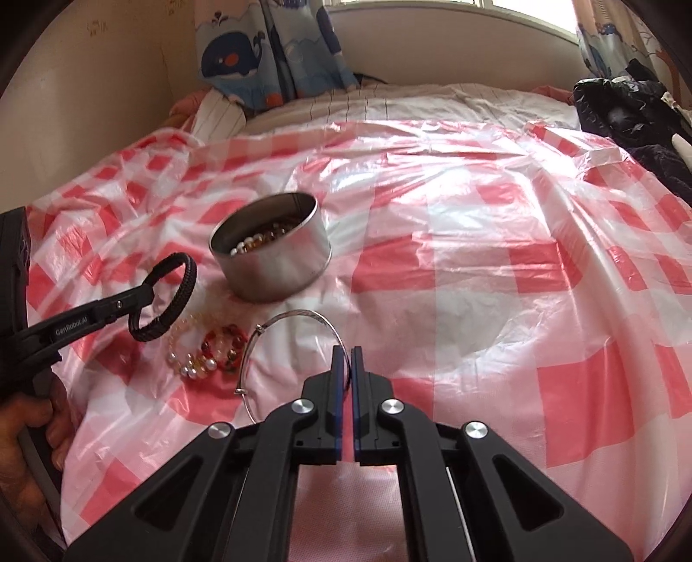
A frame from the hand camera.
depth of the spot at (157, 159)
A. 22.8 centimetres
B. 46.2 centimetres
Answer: B.
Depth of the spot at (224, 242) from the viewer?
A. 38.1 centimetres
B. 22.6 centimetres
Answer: B.
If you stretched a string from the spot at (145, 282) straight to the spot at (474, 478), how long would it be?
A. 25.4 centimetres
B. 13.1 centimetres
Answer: A.
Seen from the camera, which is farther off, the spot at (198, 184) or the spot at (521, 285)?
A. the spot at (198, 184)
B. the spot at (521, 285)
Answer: A.
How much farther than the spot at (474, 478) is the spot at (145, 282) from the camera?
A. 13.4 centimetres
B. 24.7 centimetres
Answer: A.
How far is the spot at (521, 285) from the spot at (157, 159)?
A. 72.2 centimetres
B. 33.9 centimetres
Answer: A.
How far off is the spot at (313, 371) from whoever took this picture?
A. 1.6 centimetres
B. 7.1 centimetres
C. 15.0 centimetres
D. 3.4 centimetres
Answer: C.
